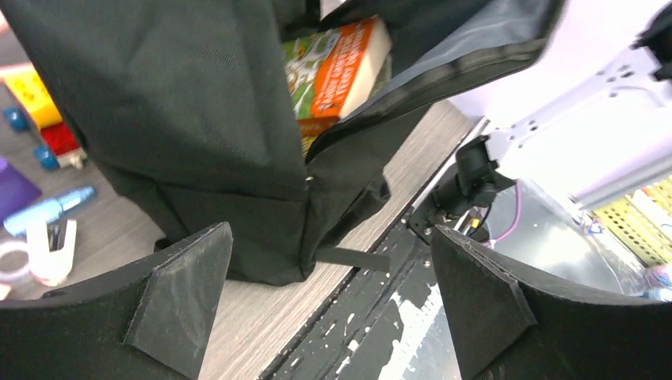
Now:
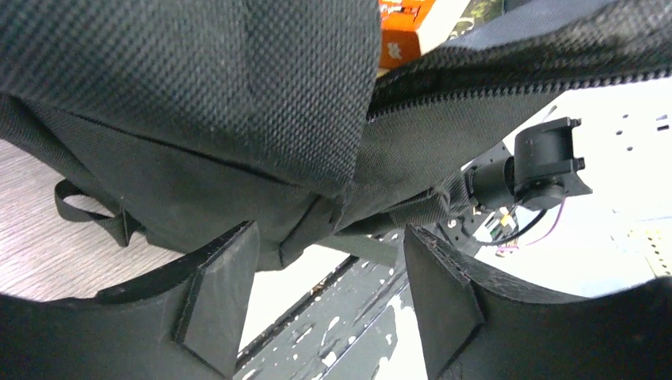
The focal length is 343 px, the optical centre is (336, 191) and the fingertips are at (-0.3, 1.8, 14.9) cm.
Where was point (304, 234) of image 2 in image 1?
[309, 236]
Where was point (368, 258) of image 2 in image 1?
[368, 267]
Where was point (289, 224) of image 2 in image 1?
[300, 231]
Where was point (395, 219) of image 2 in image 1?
[356, 213]
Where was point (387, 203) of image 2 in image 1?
[345, 201]
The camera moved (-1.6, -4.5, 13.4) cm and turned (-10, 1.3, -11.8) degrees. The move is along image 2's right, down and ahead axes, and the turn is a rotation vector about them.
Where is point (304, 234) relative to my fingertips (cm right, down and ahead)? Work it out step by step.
Same point in image 1: (309, 236)
Lens distortion: small
Without the rotation = (309, 236) rotated by (10, -1.3, 11.8) degrees = (299, 169)
Parallax in y = 169 - 234 = -65 px
Pixels from centre = 169 - 191 = -22 px
Depth = (focal length * move down - pixels from centre * move ahead) / parallax = (343 * (-4.5) - (-22) * 13.4) / (-65) = (-1543.5 - (-294.8)) / (-65) = -1248.7 / (-65) = 19.2 cm
Right of the camera = (x - centre x) * depth / focal length = (304 - 336) * 19.2 / 343 = -1.8 cm
Down from the camera = (y - centre y) * depth / focal length = (234 - 191) * 19.2 / 343 = 2.4 cm
From the fingertips = (right, down, depth) - fingertips = (-1.8, 2.4, 19.2) - (-0.3, 1.8, 14.9) = (-1.5, 0.6, 4.3) cm
Between the fingers? no
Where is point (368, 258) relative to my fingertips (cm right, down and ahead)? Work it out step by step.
Same point in image 1: (368, 267)
Lens distortion: small
Without the rotation = (368, 267) rotated by (10, -1.3, 11.8) degrees = (350, 210)
Parallax in y = 210 - 258 = -48 px
Pixels from centre = 210 - 191 = 19 px
Depth = (focal length * move down - pixels from centre * move ahead) / parallax = (343 * (-4.5) - 19 * 13.4) / (-48) = (-1543.5 - 254.6) / (-48) = -1798.1 / (-48) = 37.5 cm
Right of the camera = (x - centre x) * depth / focal length = (368 - 336) * 37.5 / 343 = 3.5 cm
Down from the camera = (y - centre y) * depth / focal length = (258 - 191) * 37.5 / 343 = 7.3 cm
From the fingertips = (right, down, depth) - fingertips = (3.5, 7.3, 37.5) - (-0.3, 1.8, 14.9) = (3.8, 5.5, 22.6) cm
Between the fingers? no
